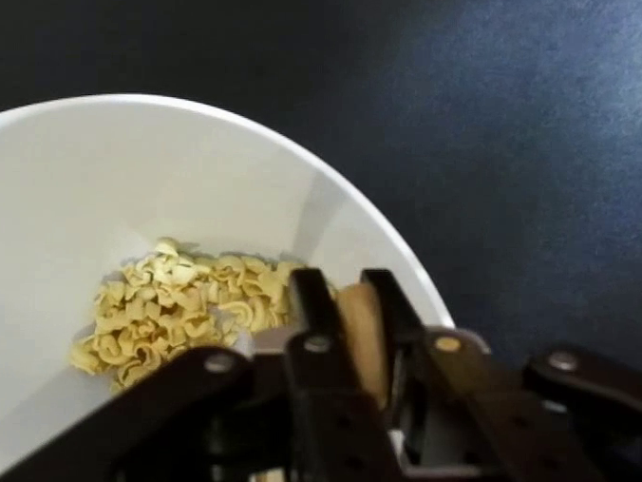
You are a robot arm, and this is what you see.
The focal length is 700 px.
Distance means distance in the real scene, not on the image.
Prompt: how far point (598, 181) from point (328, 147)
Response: 14.6 cm

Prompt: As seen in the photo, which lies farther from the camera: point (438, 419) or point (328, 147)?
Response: point (328, 147)

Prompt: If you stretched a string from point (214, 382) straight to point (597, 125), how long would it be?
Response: 33.2 cm

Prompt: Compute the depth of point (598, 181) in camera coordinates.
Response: 39.0 cm

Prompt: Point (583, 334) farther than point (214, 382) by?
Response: 27.3 cm

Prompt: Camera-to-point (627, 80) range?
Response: 39.0 cm

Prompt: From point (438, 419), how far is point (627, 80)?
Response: 32.3 cm

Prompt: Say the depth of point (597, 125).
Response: 39.2 cm

